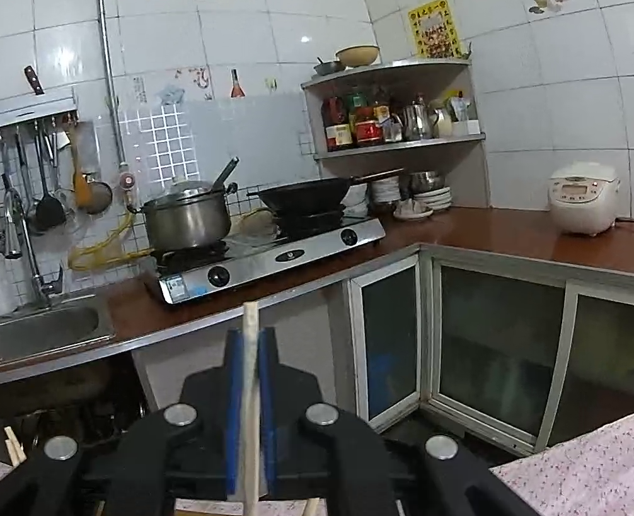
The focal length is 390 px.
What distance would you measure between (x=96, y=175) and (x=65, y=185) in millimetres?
113

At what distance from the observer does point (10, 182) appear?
96.3 cm

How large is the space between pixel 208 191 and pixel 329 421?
3.235 feet

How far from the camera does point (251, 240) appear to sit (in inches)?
47.23

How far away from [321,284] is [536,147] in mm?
1056

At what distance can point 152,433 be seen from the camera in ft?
0.23

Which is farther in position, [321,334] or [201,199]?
[321,334]

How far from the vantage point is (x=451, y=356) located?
1289 millimetres

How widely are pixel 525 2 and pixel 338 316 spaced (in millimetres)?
1388

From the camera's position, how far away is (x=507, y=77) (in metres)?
1.33

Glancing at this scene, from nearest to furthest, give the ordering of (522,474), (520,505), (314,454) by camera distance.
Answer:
1. (520,505)
2. (314,454)
3. (522,474)

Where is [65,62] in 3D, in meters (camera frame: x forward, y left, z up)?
(1.033, 0.867, 0.700)

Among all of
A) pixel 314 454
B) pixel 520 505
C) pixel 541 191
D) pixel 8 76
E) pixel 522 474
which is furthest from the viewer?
pixel 541 191

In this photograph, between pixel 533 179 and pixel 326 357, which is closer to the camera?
pixel 326 357

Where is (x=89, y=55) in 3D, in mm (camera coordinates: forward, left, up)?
(1079, 793, 735)

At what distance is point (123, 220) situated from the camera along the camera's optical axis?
1.23 meters

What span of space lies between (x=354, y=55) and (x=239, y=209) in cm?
78.3

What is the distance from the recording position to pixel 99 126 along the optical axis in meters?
1.14

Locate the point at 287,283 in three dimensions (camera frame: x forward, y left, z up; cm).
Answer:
(100.8, 7.5, -6.6)

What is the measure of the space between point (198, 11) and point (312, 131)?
2.372 feet

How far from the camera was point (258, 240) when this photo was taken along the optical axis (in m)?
1.19

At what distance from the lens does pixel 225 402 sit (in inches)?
3.39

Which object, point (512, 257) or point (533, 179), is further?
point (533, 179)
